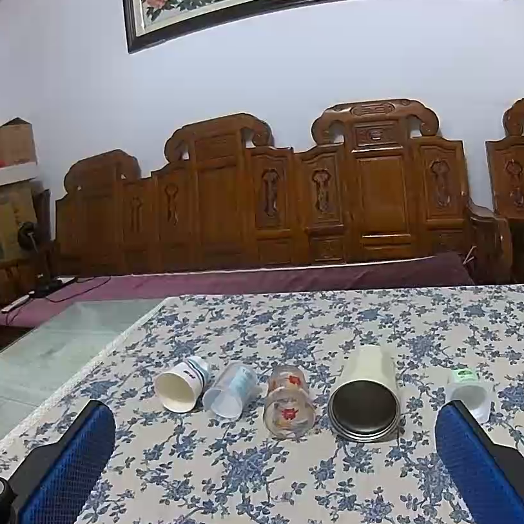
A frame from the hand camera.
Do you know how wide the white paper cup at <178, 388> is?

Approximately 66 mm.

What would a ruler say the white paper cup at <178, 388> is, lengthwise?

Approximately 92 mm.

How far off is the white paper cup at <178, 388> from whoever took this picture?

Approximately 579 mm.

